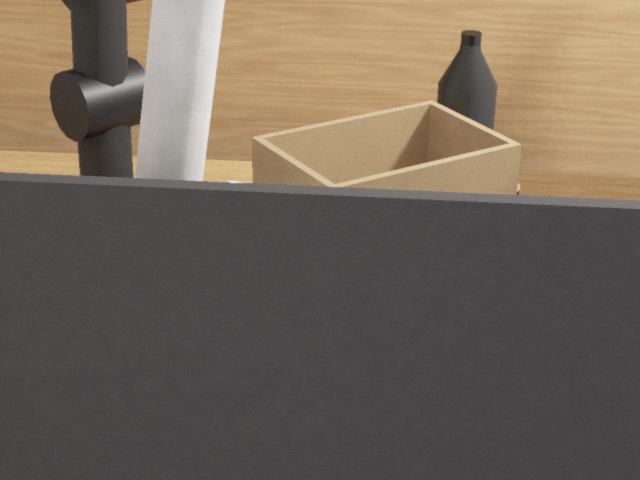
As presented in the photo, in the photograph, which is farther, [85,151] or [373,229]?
[85,151]

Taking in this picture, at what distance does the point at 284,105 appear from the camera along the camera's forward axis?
224.7 cm

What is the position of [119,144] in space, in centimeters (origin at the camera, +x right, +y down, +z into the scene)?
(-30.5, -14.5, 189.2)

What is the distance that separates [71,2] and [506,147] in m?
0.663

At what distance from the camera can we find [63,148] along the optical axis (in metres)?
2.316

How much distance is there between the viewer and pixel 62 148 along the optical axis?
2.316m

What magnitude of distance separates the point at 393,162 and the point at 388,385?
0.601m

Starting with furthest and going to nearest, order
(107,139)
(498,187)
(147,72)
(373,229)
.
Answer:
(107,139) > (498,187) > (147,72) > (373,229)

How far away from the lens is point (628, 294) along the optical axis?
3.947 ft

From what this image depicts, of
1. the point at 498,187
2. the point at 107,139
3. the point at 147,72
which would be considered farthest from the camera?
the point at 107,139

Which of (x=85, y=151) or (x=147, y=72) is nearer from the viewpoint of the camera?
(x=147, y=72)

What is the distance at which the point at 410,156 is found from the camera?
1.820m

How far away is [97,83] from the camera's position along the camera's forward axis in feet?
6.015

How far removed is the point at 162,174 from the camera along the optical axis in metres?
1.346

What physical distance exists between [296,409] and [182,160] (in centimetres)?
29.4

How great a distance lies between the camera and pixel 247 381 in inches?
50.30

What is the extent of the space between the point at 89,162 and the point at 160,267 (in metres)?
0.714

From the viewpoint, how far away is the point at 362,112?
2243mm

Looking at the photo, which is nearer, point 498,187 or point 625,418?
point 625,418

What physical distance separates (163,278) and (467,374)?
0.319 metres

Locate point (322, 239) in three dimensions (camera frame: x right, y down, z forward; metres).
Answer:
(0.002, 0.000, 1.201)

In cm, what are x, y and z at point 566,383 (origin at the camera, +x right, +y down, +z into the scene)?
(24.8, 14.4, 125.1)

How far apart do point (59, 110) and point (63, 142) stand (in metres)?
0.438
